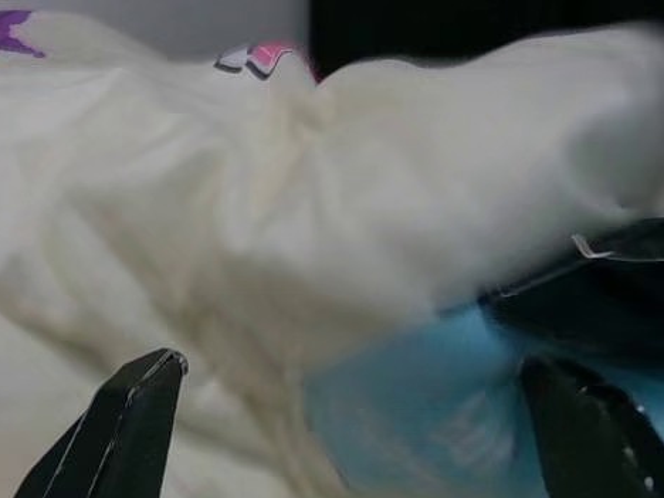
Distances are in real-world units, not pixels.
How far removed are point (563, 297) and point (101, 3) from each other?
910 mm

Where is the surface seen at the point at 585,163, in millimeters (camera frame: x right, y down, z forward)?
(47, -16, 108)

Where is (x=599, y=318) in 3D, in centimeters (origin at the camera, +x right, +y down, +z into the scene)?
(4.9, 1.3, 10.6)

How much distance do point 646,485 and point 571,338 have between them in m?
0.034

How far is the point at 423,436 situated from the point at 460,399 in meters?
0.017

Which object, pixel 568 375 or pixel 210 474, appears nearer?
pixel 568 375

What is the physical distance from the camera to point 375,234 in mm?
111

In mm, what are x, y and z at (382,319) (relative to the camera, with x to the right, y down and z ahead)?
(10, 14, 113)

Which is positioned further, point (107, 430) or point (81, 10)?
point (81, 10)

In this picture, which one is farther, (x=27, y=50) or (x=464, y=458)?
(x=27, y=50)

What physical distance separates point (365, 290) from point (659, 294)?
0.053 meters

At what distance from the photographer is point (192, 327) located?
166 millimetres

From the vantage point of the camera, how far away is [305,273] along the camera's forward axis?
12.0 cm

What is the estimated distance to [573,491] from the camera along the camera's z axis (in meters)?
0.090

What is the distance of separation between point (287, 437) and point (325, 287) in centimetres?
7.3

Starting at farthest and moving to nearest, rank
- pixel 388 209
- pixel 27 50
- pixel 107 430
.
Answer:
pixel 27 50
pixel 388 209
pixel 107 430

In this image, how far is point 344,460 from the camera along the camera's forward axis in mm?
153

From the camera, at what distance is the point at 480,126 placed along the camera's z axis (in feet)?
0.375

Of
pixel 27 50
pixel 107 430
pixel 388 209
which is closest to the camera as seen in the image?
pixel 107 430

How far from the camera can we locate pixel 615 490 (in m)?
0.080

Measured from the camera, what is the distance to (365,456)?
0.146m

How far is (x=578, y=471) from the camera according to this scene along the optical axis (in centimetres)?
8.9
